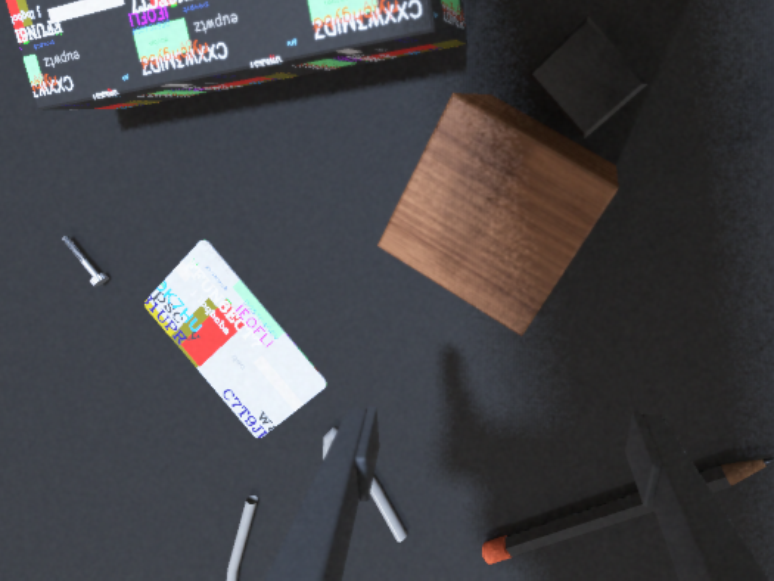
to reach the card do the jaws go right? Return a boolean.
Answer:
False
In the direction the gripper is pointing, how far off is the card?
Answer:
It's 100 mm.
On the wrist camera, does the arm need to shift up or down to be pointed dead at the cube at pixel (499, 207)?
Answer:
It has to go up to point at the cube at pixel (499, 207).
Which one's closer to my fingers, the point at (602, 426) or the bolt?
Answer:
The answer is the point at (602, 426).
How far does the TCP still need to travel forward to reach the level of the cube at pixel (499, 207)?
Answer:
The cube at pixel (499, 207) is 35 mm ahead.
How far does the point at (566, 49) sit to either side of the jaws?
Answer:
18 mm to the right, more or less.
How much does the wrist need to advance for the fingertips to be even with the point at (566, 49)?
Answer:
56 mm along the approach axis.
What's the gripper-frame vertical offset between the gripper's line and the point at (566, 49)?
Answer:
83 mm up in the wrist view.
